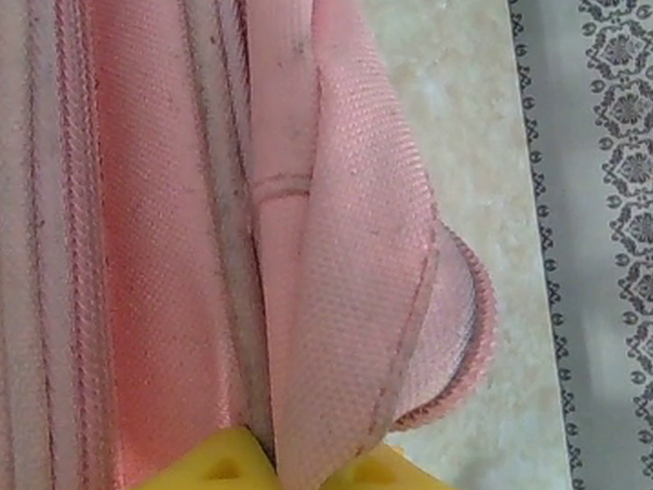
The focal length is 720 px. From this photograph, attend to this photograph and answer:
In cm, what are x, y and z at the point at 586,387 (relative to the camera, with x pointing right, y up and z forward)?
(27.5, -15.0, 77.6)

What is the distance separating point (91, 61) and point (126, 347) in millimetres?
48

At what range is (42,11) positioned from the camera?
0.112 m

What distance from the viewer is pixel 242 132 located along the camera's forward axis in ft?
0.344

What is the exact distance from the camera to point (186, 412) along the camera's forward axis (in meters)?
0.105

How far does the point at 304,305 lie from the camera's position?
3.31 inches

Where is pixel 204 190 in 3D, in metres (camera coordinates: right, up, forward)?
(-0.018, 0.008, 0.106)

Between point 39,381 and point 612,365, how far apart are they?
0.743 metres

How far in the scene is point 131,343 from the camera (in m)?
0.111

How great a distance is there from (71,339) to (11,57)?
4.5 cm

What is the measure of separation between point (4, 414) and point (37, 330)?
0.013 metres

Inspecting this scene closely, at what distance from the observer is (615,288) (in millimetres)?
747

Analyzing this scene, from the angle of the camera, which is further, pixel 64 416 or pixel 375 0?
pixel 375 0

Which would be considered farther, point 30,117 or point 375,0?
point 375,0

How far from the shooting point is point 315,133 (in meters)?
0.093

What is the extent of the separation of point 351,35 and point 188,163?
31 millimetres

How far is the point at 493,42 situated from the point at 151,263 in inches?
25.32

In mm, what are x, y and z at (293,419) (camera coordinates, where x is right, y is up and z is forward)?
(-4, -19, 81)

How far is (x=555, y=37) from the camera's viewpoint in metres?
0.766

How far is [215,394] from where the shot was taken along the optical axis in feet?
0.335

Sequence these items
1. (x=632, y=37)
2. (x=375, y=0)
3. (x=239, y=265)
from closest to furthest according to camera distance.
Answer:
1. (x=239, y=265)
2. (x=375, y=0)
3. (x=632, y=37)

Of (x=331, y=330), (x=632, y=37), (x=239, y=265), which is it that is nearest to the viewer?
(x=331, y=330)

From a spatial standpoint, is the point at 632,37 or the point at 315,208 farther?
the point at 632,37
